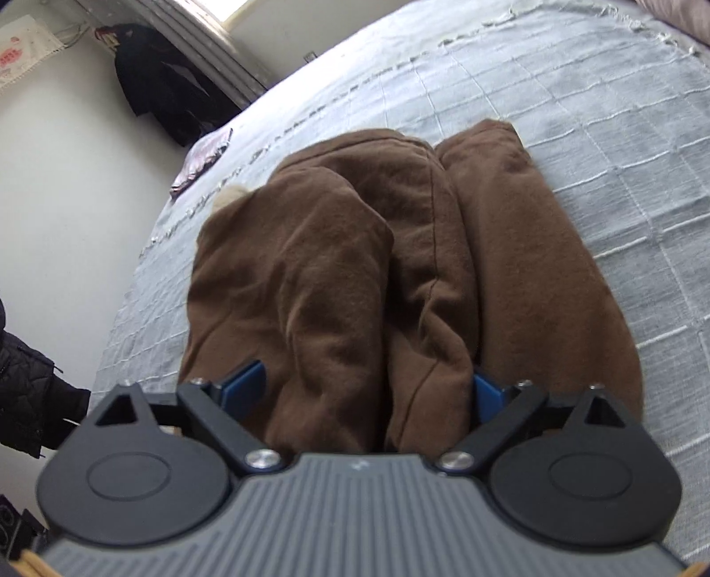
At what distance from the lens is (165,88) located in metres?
1.555

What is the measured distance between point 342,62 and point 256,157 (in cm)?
39.5

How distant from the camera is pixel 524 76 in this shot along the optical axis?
12.40 inches

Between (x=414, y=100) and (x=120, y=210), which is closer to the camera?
(x=414, y=100)

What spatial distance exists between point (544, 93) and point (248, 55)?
86.31 inches

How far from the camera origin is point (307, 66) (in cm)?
104.5

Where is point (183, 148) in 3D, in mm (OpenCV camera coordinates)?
(-1265, -1018, 1978)

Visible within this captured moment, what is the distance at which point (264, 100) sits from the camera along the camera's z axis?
1.080 m

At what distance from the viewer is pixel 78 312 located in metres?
1.147

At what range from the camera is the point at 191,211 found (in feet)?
2.680

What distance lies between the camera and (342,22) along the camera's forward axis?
1597 millimetres

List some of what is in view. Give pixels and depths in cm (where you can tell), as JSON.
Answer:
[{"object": "light blue bedspread", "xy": [577, 111], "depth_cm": 24.3}, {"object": "small pink cloth", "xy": [202, 162], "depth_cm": 101.3}, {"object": "large brown garment", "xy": [377, 275]}, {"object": "black jacket", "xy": [27, 391]}]

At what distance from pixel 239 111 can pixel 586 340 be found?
7.837 ft

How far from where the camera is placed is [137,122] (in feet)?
5.383

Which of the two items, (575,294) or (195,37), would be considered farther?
(195,37)

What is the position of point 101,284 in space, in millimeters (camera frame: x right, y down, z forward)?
(-1307, -27, 1296)

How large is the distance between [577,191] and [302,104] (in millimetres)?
720

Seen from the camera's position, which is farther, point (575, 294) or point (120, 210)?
point (120, 210)
